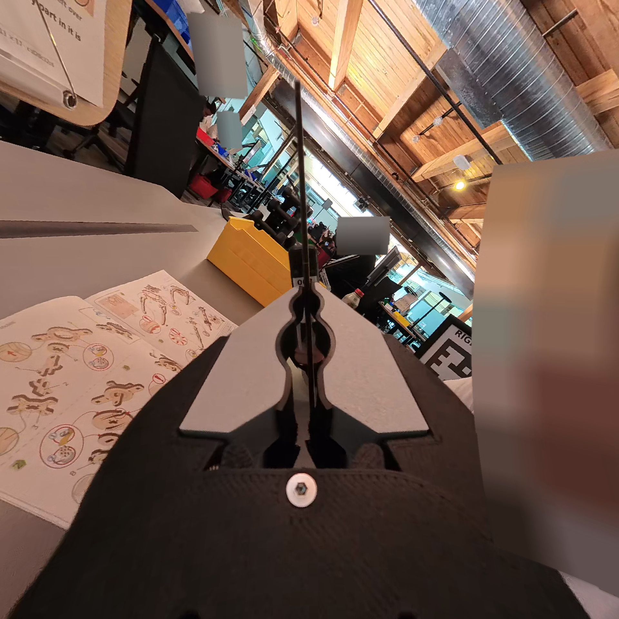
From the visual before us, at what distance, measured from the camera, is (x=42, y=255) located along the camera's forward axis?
9.96 inches

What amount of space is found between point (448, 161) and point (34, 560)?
17.482 ft

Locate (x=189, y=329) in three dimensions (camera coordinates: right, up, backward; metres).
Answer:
(-0.152, -0.025, -0.329)

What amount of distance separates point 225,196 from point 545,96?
4463mm

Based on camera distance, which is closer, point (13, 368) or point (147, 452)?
point (147, 452)

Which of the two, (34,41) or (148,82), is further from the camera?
(148,82)

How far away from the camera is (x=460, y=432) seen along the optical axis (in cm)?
6.4

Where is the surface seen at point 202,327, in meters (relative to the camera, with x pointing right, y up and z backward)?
(-0.146, -0.024, -0.355)

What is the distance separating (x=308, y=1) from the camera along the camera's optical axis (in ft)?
13.589

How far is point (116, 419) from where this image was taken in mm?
180

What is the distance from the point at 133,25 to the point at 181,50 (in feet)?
2.037

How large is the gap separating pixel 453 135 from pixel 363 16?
2064 mm

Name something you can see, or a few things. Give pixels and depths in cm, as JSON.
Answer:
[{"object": "open instruction booklet", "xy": [84, 368], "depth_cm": 18.6}, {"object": "yellow bin", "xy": [251, 257], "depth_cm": 54.0}, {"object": "thin wooden sheet", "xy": [303, 207], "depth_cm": 14.5}]

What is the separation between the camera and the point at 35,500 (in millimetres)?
133

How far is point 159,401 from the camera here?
0.072m

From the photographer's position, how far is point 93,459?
0.158 m

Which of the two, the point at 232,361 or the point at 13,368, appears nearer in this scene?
the point at 232,361

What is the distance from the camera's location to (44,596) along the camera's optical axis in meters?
0.041
